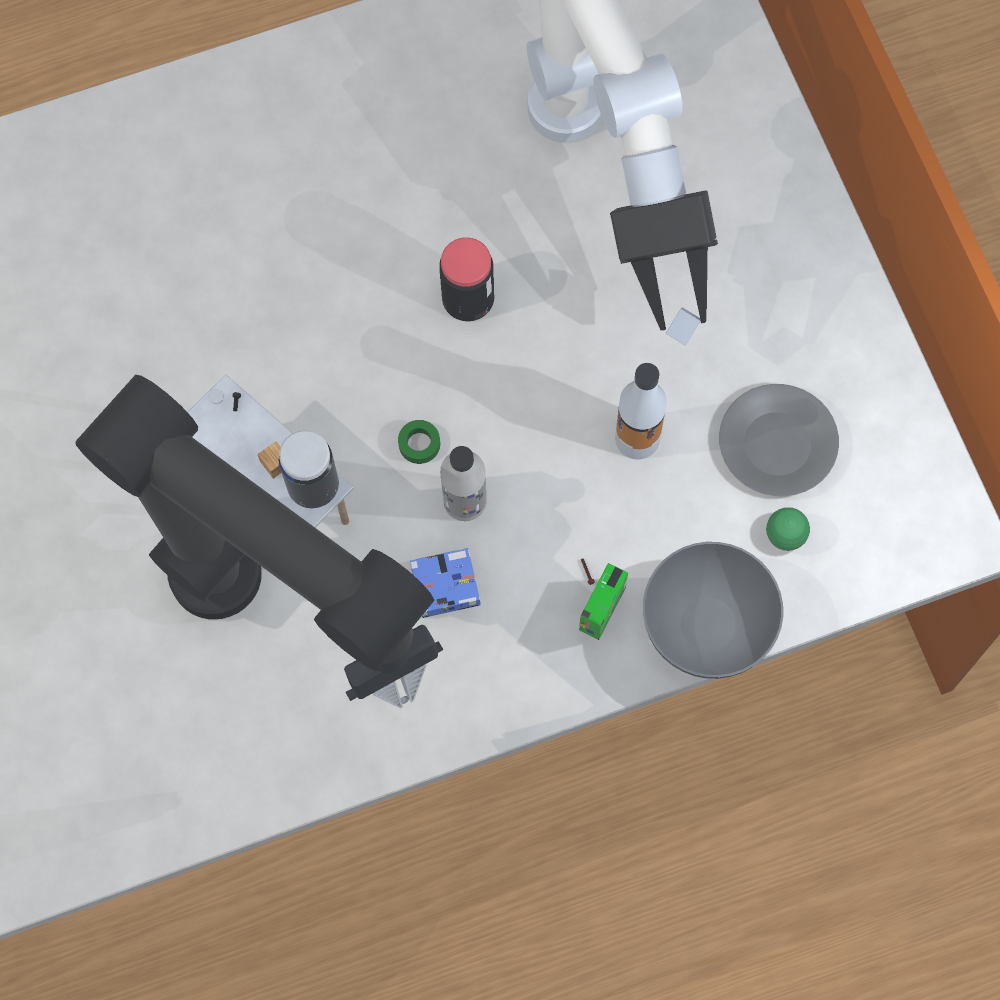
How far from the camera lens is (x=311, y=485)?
2.54 meters

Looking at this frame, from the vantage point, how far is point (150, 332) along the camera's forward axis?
9.459 feet

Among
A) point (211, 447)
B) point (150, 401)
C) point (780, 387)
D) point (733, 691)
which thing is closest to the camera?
point (150, 401)

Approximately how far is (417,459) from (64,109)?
2.421 ft

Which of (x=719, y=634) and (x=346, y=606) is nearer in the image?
(x=346, y=606)

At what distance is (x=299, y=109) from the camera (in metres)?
2.99

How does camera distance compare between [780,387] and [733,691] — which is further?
[733,691]

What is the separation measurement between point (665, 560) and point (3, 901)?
93.6cm

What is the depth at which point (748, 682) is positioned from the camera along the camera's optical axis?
11.461 feet

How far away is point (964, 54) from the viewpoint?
3.86m

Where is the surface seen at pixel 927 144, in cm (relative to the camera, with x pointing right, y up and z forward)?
(55.3, 46.0, 273.1)

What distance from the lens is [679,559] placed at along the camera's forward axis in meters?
2.72

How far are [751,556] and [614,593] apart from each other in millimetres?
182

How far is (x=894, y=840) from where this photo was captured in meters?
3.41

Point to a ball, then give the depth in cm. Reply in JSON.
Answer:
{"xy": [788, 529], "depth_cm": 272.7}

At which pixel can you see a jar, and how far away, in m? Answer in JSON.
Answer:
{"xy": [308, 469], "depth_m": 2.520}

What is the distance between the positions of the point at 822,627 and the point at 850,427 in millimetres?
282

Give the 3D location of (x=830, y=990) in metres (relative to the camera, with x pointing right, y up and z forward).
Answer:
(0.522, -0.775, 3.334)

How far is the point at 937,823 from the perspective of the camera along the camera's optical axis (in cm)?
341.6
